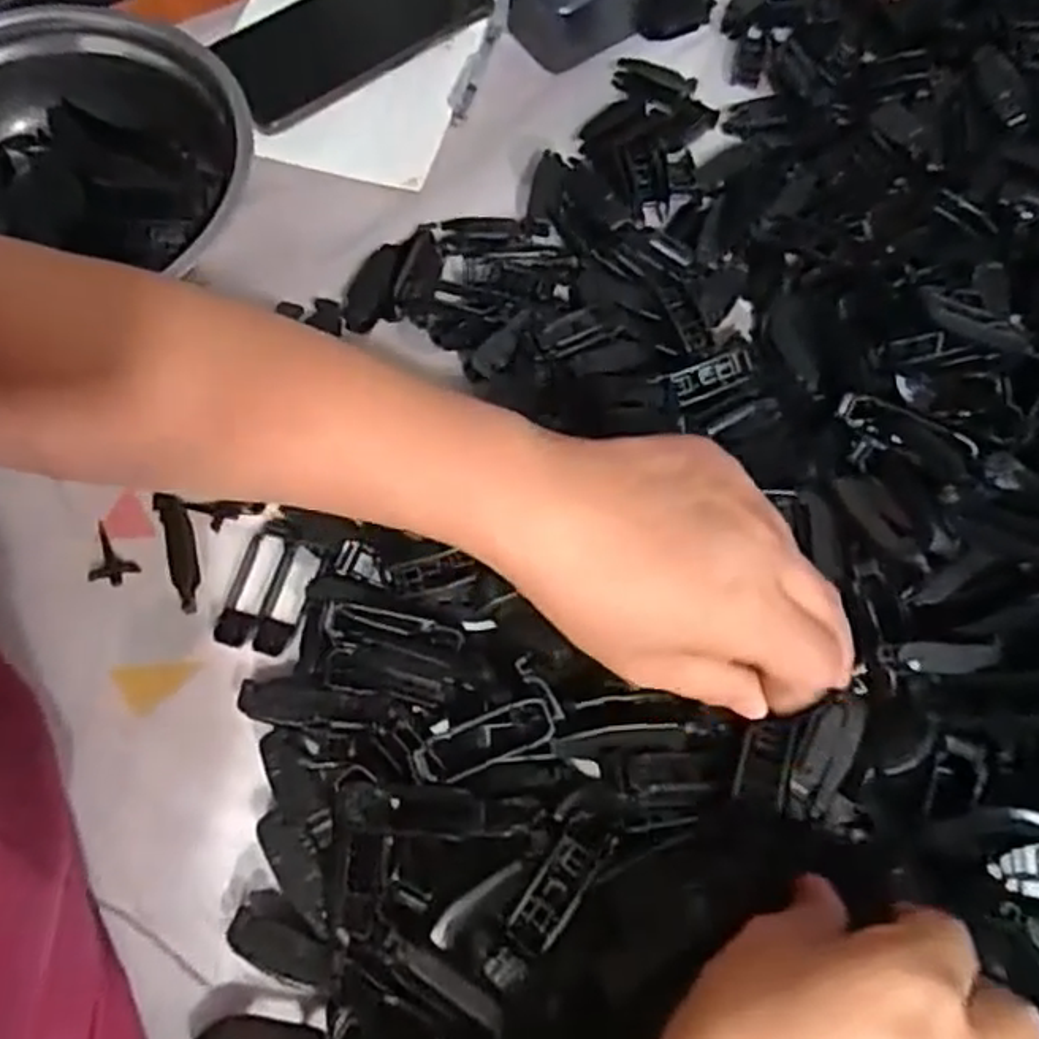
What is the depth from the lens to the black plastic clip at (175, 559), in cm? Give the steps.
Edge pixels: (165, 494), (194, 612)
Actual size across the view ≈ 5.5 cm
Apparent size = √((194 − 165)² + (612 − 494)²) = 122 px
Focal length ≈ 890 px
Depth = focal length × actual size ÷ apparent size = 890 × 5.5 ÷ 122 = 40.1 cm
